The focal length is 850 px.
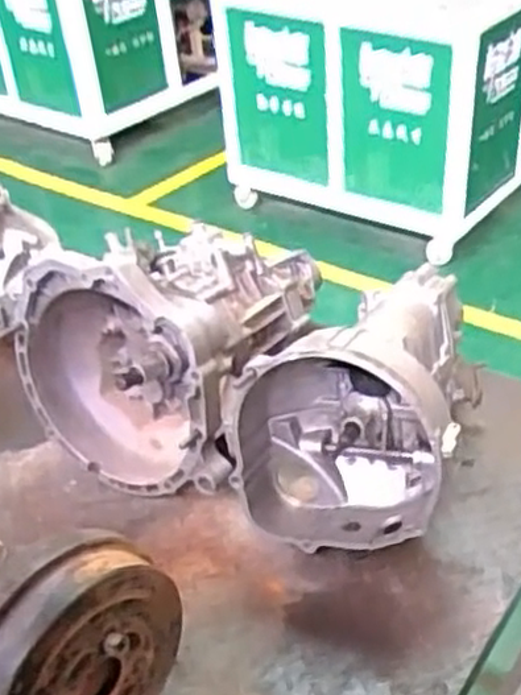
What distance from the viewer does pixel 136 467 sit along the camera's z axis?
130.3cm

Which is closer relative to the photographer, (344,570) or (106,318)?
(344,570)

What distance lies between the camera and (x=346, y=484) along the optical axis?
3.937 ft

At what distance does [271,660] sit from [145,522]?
1.071 ft

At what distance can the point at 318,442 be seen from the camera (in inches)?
46.83

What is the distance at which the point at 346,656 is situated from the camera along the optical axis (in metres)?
0.991

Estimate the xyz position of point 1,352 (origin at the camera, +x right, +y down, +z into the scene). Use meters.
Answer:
(-0.486, 0.021, 1.723)

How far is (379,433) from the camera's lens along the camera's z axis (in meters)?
1.144

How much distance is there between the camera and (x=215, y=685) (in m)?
0.978

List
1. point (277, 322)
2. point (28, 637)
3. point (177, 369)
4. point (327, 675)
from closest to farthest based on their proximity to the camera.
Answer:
point (28, 637), point (327, 675), point (177, 369), point (277, 322)

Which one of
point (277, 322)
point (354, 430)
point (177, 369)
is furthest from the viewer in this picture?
point (277, 322)

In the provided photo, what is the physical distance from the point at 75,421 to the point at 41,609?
59.7 centimetres

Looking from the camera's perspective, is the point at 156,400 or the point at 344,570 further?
the point at 156,400

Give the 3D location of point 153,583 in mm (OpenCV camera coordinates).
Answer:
(-108, 237, 847)

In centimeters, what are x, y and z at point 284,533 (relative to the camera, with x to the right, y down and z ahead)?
(3.2, 25.8, 116.7)

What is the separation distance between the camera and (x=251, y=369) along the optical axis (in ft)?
3.450

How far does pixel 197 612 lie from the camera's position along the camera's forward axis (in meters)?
1.096

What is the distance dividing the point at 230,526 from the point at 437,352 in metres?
0.393

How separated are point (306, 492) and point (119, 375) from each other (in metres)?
0.329

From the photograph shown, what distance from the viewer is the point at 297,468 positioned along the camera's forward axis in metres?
1.280

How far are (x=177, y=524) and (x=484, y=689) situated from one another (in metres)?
0.823

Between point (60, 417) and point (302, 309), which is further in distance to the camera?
point (302, 309)

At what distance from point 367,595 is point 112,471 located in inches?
17.69
